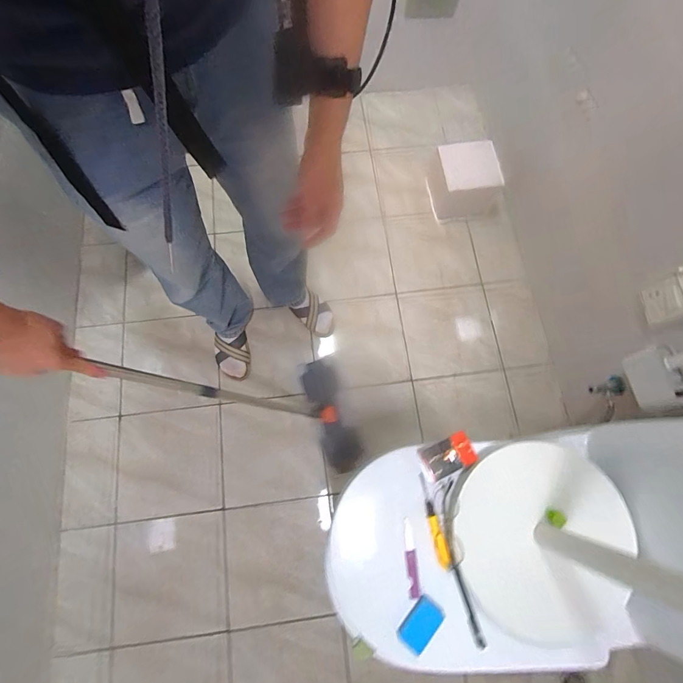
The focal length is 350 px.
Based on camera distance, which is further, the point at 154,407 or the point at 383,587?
the point at 154,407

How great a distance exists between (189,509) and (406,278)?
97.2 cm

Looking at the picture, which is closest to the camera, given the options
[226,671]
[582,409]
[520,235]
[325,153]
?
[325,153]

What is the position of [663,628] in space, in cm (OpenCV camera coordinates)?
(52.1, 46.5, 57.5)

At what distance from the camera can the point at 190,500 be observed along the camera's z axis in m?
1.024

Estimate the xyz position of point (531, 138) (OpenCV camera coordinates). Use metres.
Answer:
(0.596, -0.636, 1.112)

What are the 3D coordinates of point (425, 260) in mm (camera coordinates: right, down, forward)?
(289, -280, 1223)

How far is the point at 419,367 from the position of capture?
113.2 centimetres

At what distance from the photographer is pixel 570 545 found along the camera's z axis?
51.7 centimetres

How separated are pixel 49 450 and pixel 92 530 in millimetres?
257

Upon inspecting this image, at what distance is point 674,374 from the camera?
705 mm

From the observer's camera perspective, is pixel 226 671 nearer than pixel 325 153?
No

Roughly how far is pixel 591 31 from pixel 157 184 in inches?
42.85

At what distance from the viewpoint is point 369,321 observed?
1177 mm

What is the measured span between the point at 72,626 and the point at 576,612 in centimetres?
119.6

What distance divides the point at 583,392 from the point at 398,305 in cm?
61.7

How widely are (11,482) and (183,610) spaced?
1.795 ft

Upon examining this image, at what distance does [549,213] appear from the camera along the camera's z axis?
1130 mm

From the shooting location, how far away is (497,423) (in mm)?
1073

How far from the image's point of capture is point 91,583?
0.972 meters

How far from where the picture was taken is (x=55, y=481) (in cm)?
101.4

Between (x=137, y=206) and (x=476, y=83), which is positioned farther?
(x=476, y=83)

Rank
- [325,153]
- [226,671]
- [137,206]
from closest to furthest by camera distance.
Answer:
[325,153], [137,206], [226,671]
